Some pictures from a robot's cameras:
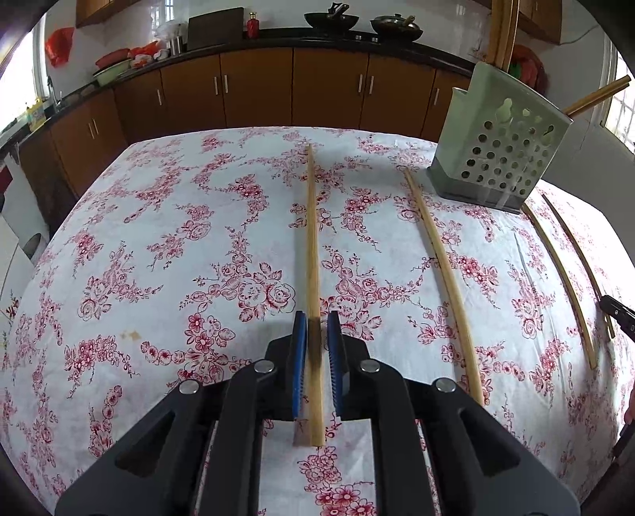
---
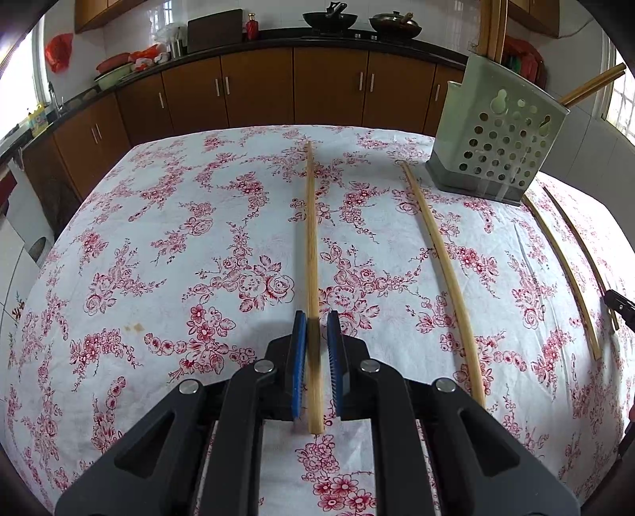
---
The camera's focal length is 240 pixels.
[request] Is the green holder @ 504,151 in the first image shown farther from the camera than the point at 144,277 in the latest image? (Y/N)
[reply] Y
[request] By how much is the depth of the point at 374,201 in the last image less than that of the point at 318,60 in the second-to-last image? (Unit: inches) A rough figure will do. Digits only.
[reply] 29
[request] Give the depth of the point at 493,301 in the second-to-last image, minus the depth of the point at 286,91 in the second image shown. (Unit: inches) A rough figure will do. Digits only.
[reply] -37
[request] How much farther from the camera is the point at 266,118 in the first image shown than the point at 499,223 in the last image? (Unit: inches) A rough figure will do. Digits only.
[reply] 39
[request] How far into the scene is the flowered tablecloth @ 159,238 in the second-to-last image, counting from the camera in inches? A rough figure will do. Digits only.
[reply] 6
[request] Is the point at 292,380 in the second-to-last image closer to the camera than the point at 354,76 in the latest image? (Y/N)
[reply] Y
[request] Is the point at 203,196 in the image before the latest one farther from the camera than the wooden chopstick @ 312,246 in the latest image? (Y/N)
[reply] Y
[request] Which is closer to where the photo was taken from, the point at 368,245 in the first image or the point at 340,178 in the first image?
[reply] point at 368,245 in the first image
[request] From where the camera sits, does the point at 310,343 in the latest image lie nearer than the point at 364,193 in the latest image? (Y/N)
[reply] Y
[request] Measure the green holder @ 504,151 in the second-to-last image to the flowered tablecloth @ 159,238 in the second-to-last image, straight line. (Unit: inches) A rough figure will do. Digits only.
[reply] 12
